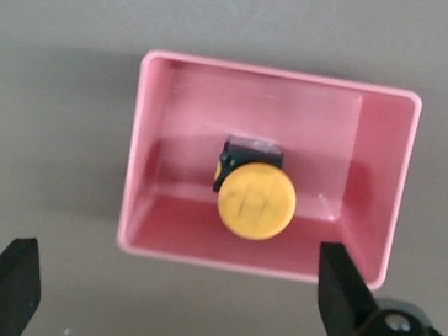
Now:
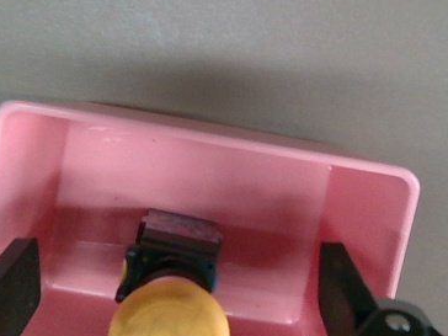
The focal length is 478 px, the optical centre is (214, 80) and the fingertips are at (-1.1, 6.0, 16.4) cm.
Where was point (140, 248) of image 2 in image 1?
[229, 153]
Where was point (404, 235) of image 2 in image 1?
[409, 145]
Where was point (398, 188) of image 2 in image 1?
[406, 107]
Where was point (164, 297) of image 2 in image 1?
[253, 172]
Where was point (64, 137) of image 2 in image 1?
[172, 82]
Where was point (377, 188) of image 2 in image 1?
[391, 108]
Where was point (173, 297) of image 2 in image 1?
[259, 172]
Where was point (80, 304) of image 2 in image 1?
[181, 204]
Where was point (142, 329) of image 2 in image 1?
[240, 193]
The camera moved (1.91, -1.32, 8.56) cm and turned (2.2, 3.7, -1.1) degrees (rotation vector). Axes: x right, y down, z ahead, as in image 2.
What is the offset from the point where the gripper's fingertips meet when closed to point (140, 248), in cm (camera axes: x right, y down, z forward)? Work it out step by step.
In image 1: (229, 153)
Lens distortion: small
With the camera's turn undone = (229, 153) rotated by (-2.2, -3.7, 1.1) degrees = (197, 172)
Shift in y = 172 - 248 = -76 px
Pixels from centre = 172 - 80 = 92 px
Depth = (focal length · move down - pixels from centre · move ahead) / shift = (478 · (-1.32) - 92 · 8.56) / (-76) = (-630.96 - 787.52) / (-76) = -1418.48 / (-76) = 18.7 cm
Right of the camera = (x - centre x) · depth / focal length = (140 - 214) · 18.7 / 478 = -2.9 cm
Down from the camera = (y - centre y) · depth / focal length = (248 - 80) · 18.7 / 478 = 6.6 cm
Offset = (right, down, depth) - fingertips = (-2.9, 6.6, 18.7) - (-1.1, 6.0, 16.4) = (-1.8, 0.6, 2.3) cm
Between the fingers? no
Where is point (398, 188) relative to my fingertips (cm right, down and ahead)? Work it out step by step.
In image 1: (406, 107)
Lens distortion: small
With the camera's turn undone = (406, 107) rotated by (-2.2, -3.7, 1.1) degrees = (371, 128)
Shift in y = 128 - 188 = -60 px
Pixels from centre = 128 - 80 = 48 px
Depth = (focal length · move down - pixels from centre · move ahead) / shift = (478 · (-1.32) - 48 · 8.56) / (-60) = (-630.96 - 410.88) / (-60) = -1041.84 / (-60) = 17.4 cm
Right of the camera = (x - centre x) · depth / focal length = (398 - 214) · 17.4 / 478 = 6.7 cm
Down from the camera = (y - centre y) · depth / focal length = (188 - 80) · 17.4 / 478 = 3.9 cm
Offset = (right, down, depth) - fingertips = (6.7, 3.9, 17.4) - (-1.1, 6.0, 16.4) = (7.8, -2.1, 1.0) cm
Between the fingers? no
